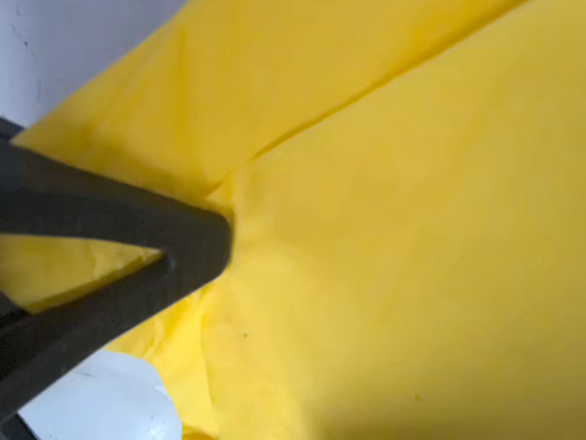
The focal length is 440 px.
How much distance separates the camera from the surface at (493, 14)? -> It's about 6.5 cm away.
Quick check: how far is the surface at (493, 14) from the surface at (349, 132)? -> Around 2.8 cm.
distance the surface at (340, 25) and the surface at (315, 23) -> They're about 0.5 cm apart.
